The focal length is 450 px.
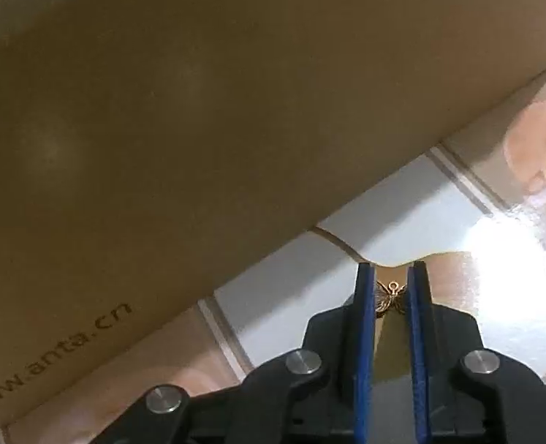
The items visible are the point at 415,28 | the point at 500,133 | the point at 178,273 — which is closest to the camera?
the point at 415,28

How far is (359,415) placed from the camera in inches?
2.80

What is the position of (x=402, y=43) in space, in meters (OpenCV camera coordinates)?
(0.029, -0.041, 0.096)

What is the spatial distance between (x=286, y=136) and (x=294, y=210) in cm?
3.1

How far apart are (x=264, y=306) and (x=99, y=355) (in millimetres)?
52

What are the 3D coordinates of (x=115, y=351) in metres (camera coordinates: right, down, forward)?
(-0.048, 0.038, 0.125)

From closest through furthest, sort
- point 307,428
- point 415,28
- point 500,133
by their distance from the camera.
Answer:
point 307,428 < point 415,28 < point 500,133

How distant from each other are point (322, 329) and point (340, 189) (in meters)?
0.052

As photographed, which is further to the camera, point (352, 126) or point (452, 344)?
point (352, 126)

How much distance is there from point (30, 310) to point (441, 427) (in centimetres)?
8.6

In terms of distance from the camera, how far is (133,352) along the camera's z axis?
12.8 cm

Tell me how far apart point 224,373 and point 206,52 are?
86 mm

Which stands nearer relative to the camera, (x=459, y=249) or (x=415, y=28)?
(x=415, y=28)

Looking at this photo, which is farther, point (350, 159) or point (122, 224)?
point (350, 159)

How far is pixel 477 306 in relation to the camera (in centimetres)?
11.7

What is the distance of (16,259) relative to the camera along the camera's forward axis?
7.7 cm

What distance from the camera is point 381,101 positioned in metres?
0.109

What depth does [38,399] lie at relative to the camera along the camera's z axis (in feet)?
0.394

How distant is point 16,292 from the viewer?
0.084 metres

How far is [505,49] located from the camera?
0.407 ft

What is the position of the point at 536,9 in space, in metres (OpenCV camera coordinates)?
(0.083, -0.069, 0.116)

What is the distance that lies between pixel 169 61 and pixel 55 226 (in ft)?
0.122

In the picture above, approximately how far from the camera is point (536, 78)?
15.6 centimetres
